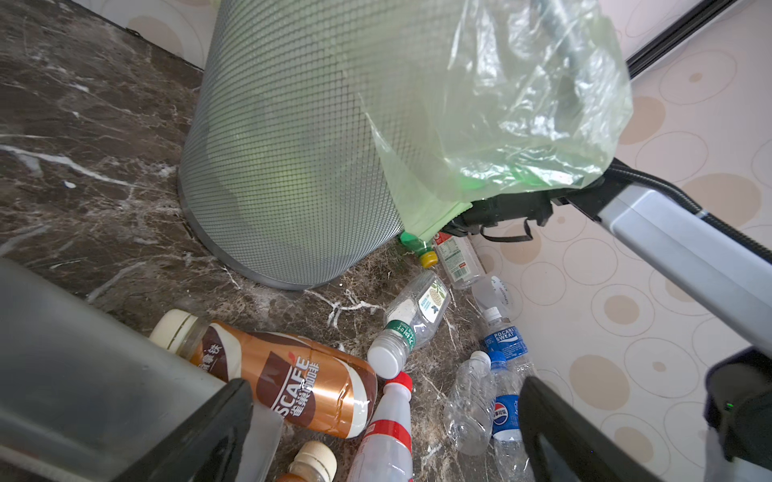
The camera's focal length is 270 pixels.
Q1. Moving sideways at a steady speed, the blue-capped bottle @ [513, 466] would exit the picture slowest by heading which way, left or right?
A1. Left.

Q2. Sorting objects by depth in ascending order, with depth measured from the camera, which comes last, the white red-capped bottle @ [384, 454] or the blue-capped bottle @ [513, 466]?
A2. The blue-capped bottle.

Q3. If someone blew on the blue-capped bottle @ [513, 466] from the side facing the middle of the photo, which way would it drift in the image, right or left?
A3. Right.

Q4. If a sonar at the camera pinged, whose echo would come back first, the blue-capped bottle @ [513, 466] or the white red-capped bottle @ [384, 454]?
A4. The white red-capped bottle.

